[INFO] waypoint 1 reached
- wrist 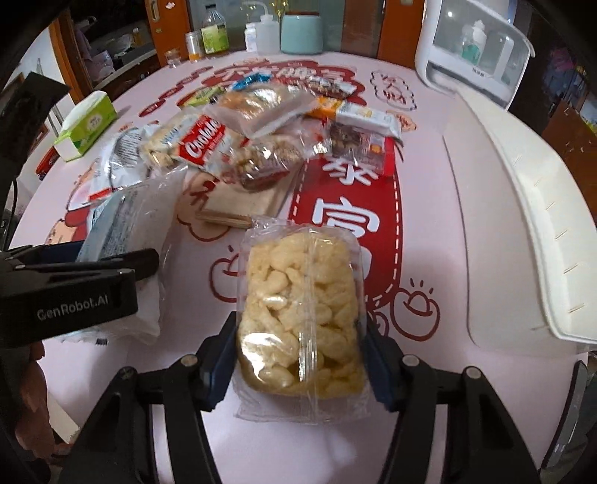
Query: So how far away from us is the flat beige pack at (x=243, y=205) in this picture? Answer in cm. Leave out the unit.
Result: 16.7
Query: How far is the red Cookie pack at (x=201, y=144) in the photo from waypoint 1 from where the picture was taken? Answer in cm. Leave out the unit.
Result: 17.9
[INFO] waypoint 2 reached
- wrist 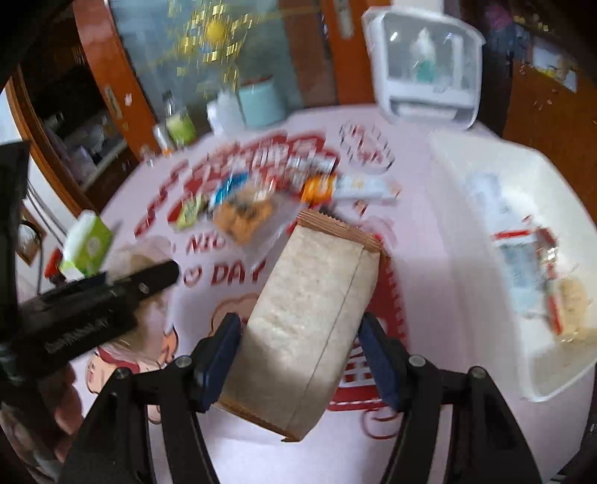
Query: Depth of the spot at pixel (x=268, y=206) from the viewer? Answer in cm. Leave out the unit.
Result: 26.3
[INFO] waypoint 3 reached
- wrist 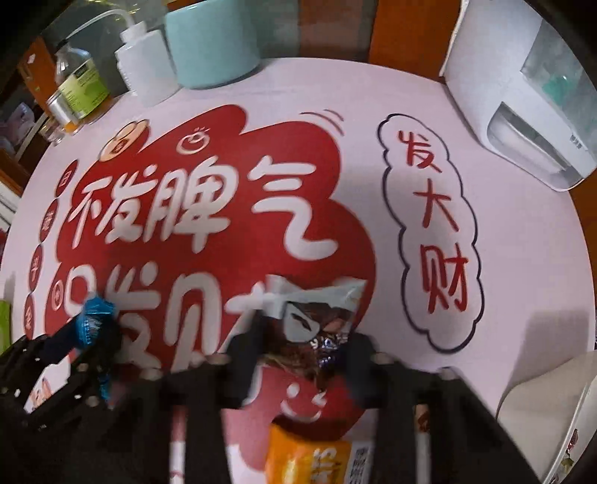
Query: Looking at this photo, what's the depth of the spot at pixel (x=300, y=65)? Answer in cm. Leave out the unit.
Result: 22.2
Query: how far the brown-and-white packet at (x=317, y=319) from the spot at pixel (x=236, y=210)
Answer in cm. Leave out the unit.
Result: 9.6
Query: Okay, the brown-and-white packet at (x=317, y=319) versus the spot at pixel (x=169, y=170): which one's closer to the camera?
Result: brown-and-white packet at (x=317, y=319)
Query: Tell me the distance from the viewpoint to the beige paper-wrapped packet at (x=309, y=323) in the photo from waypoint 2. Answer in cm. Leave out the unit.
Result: 11.0
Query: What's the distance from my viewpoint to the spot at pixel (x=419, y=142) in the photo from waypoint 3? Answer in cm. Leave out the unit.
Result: 17.5
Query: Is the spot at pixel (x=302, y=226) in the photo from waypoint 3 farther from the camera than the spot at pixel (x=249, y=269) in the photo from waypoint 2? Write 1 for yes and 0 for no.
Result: 0
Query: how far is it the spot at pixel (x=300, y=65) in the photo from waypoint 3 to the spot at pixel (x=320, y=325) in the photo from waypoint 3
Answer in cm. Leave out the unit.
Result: 30.8
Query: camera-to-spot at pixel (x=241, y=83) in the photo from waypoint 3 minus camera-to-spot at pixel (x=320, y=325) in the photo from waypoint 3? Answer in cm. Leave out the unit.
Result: 11.3
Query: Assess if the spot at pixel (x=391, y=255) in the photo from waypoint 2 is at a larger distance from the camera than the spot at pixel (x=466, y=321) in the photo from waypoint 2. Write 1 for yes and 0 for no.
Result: 1
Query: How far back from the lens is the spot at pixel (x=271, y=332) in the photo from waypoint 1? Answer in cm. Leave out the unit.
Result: 9.7
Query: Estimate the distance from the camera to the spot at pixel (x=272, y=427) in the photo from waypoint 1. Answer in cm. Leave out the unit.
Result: 11.3
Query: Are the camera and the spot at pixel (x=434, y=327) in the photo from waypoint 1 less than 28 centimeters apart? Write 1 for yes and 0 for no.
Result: 1
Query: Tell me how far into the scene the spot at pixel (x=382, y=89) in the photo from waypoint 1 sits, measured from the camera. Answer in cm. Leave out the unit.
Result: 31.6
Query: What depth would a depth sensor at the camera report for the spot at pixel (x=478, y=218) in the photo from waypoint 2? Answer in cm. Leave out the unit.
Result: 14.3
